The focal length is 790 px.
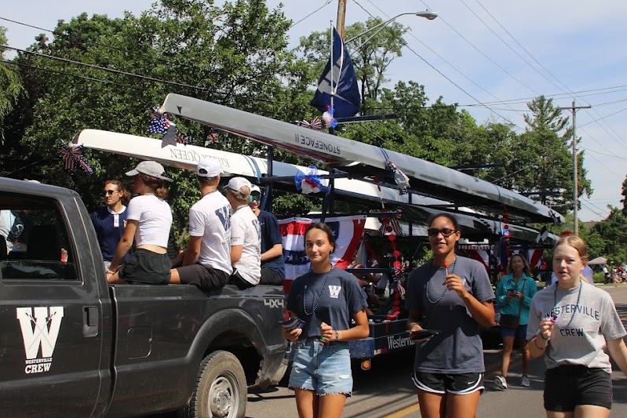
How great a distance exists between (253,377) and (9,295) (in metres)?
3.03

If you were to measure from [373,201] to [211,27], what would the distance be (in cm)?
1312

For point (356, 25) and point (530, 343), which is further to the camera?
point (356, 25)

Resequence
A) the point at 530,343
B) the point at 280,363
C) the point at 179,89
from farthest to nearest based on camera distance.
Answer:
the point at 179,89, the point at 280,363, the point at 530,343

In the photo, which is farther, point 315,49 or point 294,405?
point 315,49

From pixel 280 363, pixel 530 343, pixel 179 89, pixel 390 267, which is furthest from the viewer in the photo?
pixel 179 89

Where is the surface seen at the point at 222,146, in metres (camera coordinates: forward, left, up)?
(22.86, 2.64, 1.82)

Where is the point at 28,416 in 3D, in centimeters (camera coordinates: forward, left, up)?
(464, 166, -121)

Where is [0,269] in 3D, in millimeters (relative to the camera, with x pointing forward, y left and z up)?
(4580, 1825, -353)

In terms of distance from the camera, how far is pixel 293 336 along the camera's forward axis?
4.90 m

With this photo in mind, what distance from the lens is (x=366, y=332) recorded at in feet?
16.0

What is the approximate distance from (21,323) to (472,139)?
52842 millimetres

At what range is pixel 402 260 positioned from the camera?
15.8 meters

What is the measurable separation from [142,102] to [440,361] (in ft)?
64.4

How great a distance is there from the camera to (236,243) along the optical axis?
6522 mm

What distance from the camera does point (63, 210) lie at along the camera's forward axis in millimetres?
5302

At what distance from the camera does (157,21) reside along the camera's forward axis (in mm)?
24123

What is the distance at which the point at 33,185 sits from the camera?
5.15 m

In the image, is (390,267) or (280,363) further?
(390,267)

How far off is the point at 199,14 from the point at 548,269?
12.6m

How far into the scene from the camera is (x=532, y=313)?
16.0 ft

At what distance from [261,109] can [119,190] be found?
17035mm

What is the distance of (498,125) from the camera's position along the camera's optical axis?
56318 millimetres
